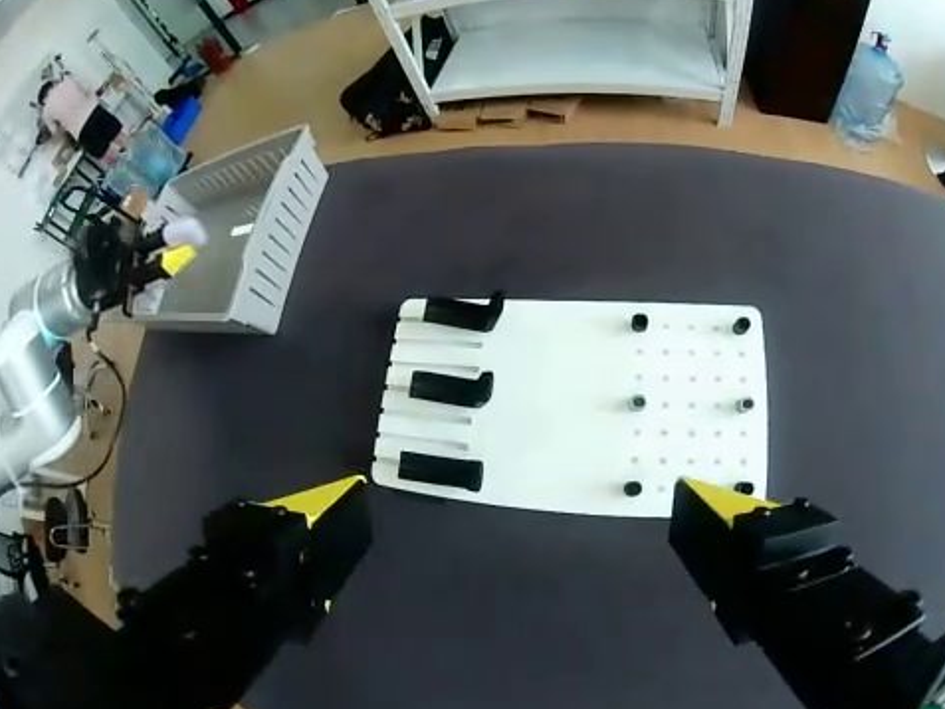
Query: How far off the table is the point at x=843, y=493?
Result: Its height is 0.0 centimetres.
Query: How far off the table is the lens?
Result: The camera is at 30.2 centimetres.
